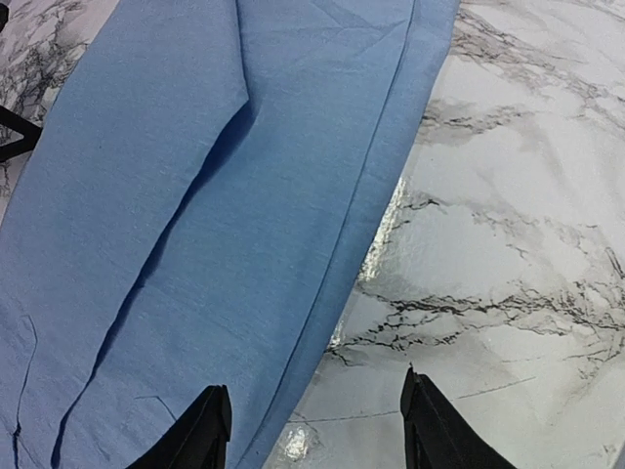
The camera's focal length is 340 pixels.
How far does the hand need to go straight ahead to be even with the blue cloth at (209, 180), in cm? 10.0 cm
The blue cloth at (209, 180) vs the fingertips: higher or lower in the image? higher
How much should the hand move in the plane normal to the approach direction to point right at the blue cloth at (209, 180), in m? left by 0.049 m / up by 0.038 m
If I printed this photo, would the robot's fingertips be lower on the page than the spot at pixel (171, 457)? no
